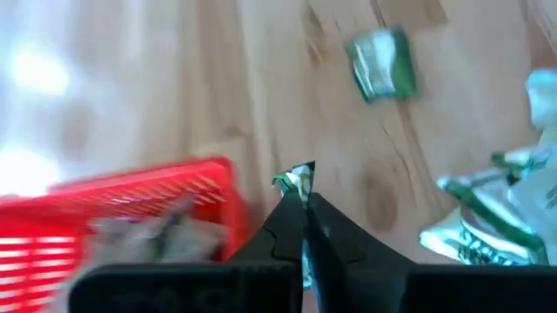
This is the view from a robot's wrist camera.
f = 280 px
With the camera's rightward direction counted as positive, is the sideways correction the gripper needs to line up with the dark green Truvia sachet near <378, 49> positive or negative? positive
To tow the small red basket near <45, 230> closer to the centre of the photo, which side of it should the rope be tied to, left or right? right
